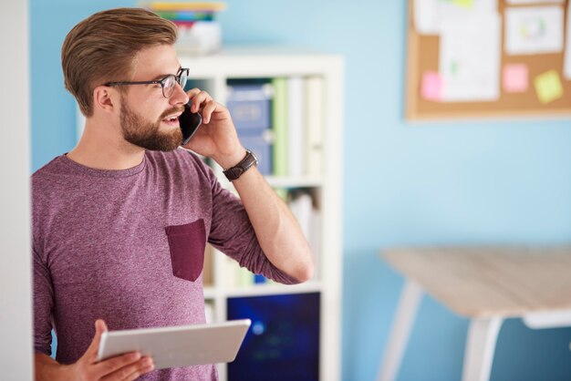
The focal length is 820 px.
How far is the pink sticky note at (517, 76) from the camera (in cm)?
322.3
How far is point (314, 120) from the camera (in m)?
2.729
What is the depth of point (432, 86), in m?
3.162
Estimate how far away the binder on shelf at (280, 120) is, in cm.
272.5
